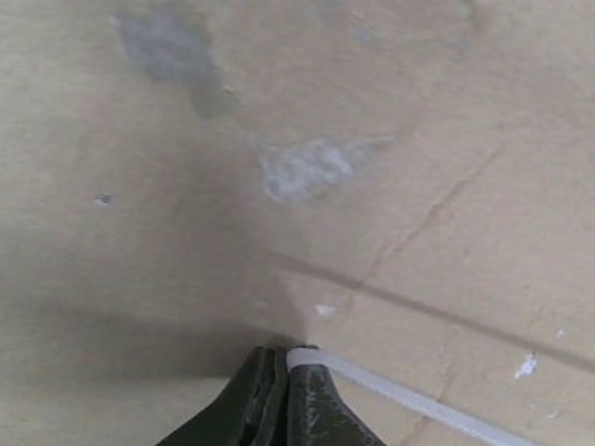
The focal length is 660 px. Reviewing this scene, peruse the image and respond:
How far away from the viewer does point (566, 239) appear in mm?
163

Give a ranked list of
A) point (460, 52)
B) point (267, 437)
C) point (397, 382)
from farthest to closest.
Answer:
point (397, 382), point (460, 52), point (267, 437)

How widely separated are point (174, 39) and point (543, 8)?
3.04 inches

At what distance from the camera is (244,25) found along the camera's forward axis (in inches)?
4.86

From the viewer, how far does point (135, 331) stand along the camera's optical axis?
140 millimetres

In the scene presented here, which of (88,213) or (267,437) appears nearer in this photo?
(267,437)

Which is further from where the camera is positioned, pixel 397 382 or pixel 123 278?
pixel 397 382

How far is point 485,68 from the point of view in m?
0.140

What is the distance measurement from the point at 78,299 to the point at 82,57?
0.048 metres

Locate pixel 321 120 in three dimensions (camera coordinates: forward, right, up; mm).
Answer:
(134, 5, 21)

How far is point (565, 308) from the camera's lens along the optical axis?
172 millimetres

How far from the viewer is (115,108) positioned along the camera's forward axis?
12.2cm

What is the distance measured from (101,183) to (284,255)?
0.133 ft

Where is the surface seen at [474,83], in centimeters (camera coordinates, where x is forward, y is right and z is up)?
(14.0, 3.8, 3.0)

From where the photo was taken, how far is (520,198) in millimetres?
154

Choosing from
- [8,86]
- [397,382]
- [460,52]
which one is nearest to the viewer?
[8,86]

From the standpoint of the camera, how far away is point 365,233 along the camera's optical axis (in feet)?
0.481

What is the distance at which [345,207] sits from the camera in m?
0.143

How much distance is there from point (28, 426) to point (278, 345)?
0.185 ft

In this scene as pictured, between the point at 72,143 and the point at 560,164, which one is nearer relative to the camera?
the point at 72,143

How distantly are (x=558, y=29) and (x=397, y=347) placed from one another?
8.1 cm

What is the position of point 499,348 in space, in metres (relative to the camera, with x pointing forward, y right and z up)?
(0.170, 0.053, -0.033)
